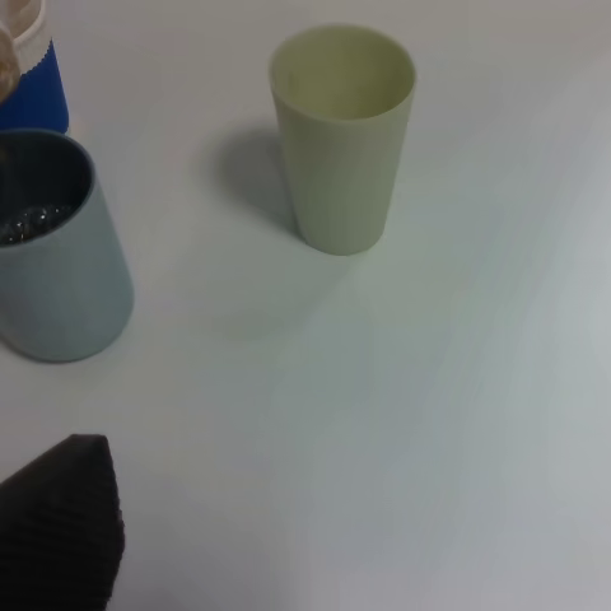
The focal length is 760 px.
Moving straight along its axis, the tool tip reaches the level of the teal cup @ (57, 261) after 21.0 cm.
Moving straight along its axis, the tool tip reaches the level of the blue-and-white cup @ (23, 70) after 33.4 cm.
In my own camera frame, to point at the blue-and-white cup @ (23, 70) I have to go up.
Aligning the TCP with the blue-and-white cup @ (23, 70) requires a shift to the left.
